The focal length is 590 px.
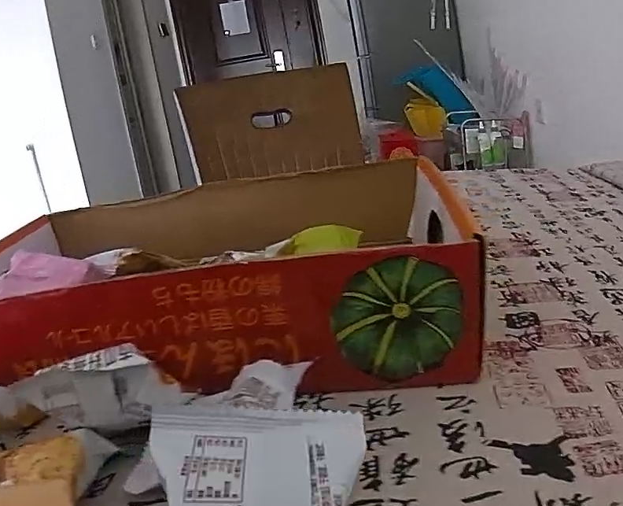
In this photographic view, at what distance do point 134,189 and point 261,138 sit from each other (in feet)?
8.01

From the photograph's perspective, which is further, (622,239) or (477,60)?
(477,60)

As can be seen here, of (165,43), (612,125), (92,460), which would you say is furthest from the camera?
(165,43)

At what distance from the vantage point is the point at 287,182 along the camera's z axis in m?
0.46

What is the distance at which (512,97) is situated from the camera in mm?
2163

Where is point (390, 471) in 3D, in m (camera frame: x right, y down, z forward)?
(0.031, 0.082, 0.211)

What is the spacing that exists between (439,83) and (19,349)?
2644mm

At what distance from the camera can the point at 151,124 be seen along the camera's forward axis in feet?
12.98

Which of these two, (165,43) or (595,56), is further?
(165,43)

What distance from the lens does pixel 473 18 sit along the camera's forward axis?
2.58m

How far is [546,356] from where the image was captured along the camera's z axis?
0.917 feet

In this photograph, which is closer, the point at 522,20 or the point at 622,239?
the point at 622,239

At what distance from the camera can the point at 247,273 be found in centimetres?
25.0

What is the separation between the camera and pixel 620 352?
0.27 meters

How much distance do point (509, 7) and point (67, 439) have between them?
7.241 feet

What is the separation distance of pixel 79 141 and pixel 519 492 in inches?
117.40

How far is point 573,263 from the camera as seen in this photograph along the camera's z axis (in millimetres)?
401

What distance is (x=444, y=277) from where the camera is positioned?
9.66 inches

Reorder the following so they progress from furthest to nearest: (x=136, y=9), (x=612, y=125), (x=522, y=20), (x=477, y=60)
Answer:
(x=136, y=9) > (x=477, y=60) > (x=522, y=20) > (x=612, y=125)

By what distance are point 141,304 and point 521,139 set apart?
2.01 meters

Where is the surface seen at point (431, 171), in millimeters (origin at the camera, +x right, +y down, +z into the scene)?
(80, -57, 389)

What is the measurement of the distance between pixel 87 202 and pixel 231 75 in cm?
231.1

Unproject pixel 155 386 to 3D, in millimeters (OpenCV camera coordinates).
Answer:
(-63, 53, 227)
